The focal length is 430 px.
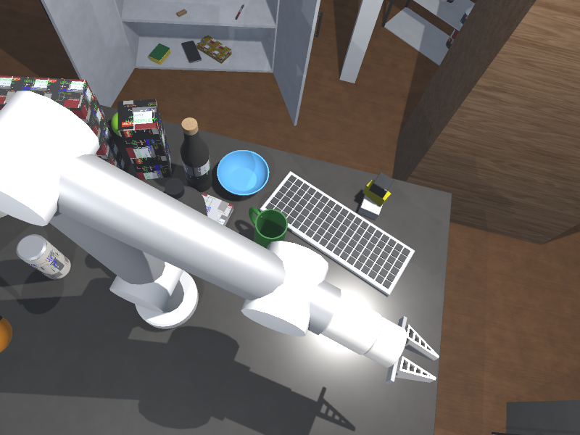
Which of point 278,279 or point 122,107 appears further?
point 122,107

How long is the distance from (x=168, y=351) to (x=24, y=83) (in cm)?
56.9

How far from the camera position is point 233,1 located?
207.8cm

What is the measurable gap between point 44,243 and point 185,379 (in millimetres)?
377

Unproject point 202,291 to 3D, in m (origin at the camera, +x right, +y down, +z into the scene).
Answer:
(-0.191, 0.161, 0.933)

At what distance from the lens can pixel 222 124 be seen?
84.81 inches

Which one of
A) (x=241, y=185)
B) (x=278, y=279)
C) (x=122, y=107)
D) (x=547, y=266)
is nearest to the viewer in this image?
(x=278, y=279)

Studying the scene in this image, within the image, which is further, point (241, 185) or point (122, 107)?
point (241, 185)

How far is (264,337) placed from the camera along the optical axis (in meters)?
0.91

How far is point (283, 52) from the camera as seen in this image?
80.95 inches

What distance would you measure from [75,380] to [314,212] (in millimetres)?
611

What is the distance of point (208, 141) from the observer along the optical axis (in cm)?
109.0

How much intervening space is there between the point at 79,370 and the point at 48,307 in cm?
15.0

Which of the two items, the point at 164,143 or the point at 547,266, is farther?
the point at 547,266

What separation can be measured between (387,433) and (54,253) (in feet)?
2.46

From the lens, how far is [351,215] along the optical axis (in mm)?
1026

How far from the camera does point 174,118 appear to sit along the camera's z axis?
84.20 inches

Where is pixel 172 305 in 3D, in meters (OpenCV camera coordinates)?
(-0.232, 0.174, 0.842)

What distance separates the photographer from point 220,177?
101.8 cm

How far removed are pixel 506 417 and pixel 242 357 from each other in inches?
54.24

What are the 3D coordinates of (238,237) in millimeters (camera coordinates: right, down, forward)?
(-66, 26, 553)

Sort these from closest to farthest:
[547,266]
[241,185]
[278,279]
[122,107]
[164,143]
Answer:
1. [278,279]
2. [122,107]
3. [164,143]
4. [241,185]
5. [547,266]

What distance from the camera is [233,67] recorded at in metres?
2.29
